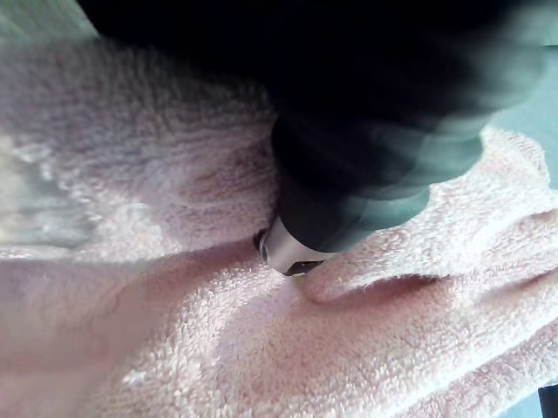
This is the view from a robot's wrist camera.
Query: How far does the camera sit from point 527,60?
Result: 4.5 cm
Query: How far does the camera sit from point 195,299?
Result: 9.6 cm
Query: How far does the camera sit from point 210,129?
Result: 7.9 cm
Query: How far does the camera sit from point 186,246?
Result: 9.0 cm
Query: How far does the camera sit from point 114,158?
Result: 7.8 cm
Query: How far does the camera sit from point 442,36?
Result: 4.3 cm
